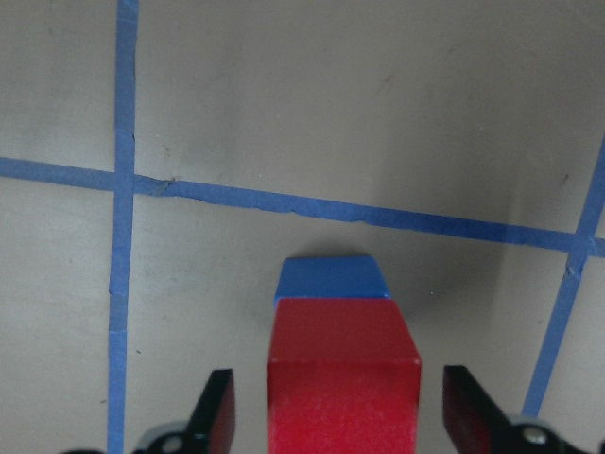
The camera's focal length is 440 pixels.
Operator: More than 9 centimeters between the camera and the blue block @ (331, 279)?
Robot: yes
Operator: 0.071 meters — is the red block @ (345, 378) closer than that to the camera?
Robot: no
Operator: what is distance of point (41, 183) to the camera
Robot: About 0.224 meters.
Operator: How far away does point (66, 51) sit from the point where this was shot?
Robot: Looks like 0.207 meters.
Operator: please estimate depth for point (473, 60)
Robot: 0.205 meters from the camera.
